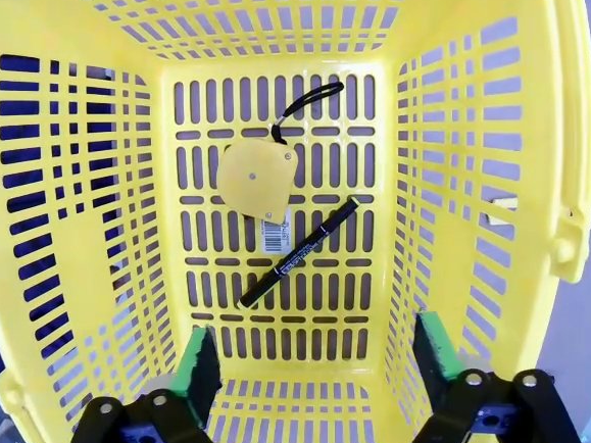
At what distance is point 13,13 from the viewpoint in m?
0.117

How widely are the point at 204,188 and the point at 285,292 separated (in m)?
0.111

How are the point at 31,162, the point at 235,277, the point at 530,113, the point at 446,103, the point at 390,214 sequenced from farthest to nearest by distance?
the point at 235,277 → the point at 390,214 → the point at 446,103 → the point at 31,162 → the point at 530,113

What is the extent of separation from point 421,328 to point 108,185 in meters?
0.210

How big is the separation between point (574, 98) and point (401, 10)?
117mm

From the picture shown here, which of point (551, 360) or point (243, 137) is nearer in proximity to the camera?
point (243, 137)

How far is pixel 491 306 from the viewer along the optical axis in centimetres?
14.8

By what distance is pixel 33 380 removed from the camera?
151 millimetres

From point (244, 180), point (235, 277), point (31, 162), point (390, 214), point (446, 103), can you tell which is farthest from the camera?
point (235, 277)

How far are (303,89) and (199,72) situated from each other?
0.277ft

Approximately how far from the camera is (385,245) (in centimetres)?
29.9

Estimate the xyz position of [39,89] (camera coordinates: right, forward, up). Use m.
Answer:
(-0.135, 0.154, 0.070)

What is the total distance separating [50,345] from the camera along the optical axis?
168 millimetres

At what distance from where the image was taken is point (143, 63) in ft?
0.796

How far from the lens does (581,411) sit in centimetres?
34.9

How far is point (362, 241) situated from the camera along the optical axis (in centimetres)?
30.0

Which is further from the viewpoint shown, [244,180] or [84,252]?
[244,180]

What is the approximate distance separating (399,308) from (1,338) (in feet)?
0.883

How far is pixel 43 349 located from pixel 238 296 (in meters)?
0.179

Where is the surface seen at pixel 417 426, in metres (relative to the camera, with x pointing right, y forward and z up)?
(0.089, 0.230, -0.148)

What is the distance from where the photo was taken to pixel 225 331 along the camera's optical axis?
32.7 centimetres

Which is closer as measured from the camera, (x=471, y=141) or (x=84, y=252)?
(x=471, y=141)

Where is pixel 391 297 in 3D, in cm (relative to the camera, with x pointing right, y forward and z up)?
(8.1, 30.0, -6.4)
